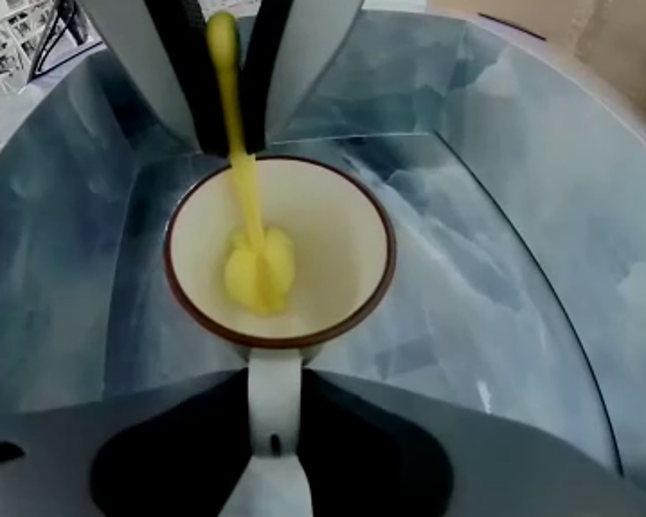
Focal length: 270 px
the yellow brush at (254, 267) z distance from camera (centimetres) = 11.6
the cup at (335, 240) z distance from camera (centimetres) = 11.7
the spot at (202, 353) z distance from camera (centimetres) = 15.4
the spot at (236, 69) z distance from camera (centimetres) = 6.4
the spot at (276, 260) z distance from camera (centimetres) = 11.8
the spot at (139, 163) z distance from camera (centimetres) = 22.7
